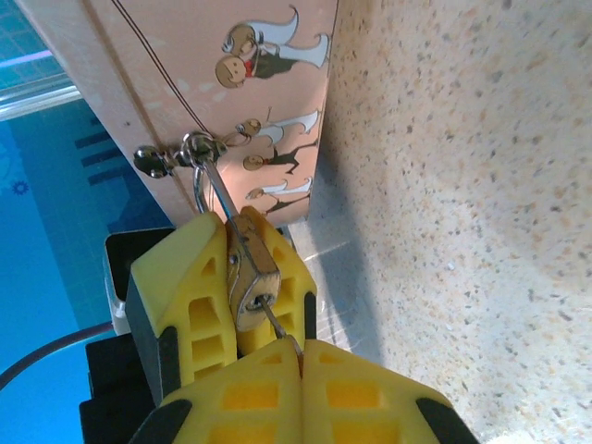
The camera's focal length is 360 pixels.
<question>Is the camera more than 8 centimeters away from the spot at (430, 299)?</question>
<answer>Yep.</answer>
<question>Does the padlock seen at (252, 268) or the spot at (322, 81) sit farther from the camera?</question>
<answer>spot at (322, 81)</answer>
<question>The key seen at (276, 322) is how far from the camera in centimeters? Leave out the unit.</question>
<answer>12.1</answer>
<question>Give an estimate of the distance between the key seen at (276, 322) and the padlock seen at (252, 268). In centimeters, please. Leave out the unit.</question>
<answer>2.6</answer>
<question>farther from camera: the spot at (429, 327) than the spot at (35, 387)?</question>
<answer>Nope.</answer>
